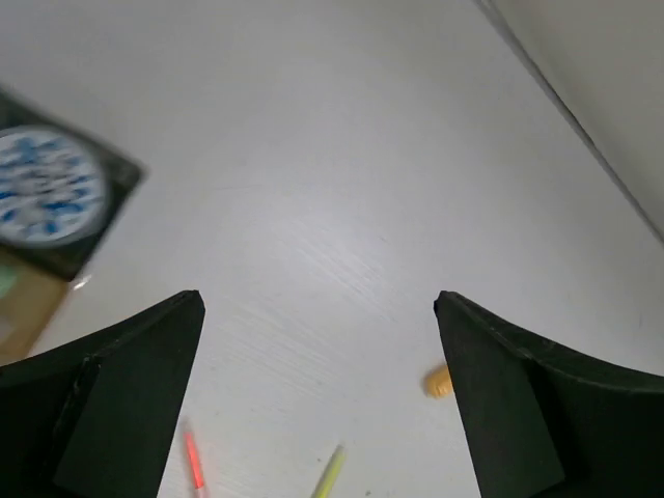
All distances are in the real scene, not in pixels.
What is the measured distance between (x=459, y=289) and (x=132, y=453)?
15.12 inches

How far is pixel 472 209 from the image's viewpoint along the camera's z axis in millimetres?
438

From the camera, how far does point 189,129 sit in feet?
1.033

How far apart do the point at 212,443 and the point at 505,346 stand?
312 mm

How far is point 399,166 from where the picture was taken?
0.397 metres

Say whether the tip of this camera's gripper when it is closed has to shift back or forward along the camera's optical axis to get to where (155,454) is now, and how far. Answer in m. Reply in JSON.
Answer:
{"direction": "back", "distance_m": 0.040}

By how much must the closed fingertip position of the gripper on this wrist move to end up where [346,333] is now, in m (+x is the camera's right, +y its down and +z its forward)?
(0.016, 0.058, 0.232)

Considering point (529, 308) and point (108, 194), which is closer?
point (108, 194)

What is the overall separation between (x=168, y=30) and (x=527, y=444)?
1.141ft

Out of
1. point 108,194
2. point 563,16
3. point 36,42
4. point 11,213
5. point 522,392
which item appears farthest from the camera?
point 563,16

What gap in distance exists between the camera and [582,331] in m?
0.527

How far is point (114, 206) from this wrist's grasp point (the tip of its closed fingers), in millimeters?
159

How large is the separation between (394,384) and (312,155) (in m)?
0.237

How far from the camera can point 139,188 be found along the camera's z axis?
303mm

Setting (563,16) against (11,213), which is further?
(563,16)

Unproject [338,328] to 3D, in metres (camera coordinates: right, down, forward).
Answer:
(0.003, 0.068, 0.378)

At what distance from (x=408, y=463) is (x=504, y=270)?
23.5 cm

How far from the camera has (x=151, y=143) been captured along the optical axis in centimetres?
30.4

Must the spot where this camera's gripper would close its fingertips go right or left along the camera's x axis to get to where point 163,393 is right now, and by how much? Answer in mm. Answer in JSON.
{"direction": "left", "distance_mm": 43}

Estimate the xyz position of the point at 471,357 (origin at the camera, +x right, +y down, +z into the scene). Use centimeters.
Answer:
(3.8, 2.9, 11.3)

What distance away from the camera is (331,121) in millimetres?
365

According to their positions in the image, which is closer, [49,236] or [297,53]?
[49,236]

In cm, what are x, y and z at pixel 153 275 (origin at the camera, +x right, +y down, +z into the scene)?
(-13.9, 1.6, 30.9)

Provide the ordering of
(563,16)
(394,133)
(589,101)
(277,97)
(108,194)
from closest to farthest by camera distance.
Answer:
1. (108,194)
2. (277,97)
3. (394,133)
4. (563,16)
5. (589,101)

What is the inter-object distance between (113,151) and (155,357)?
0.176 metres

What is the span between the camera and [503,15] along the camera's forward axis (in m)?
0.448

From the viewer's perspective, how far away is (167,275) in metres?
0.314
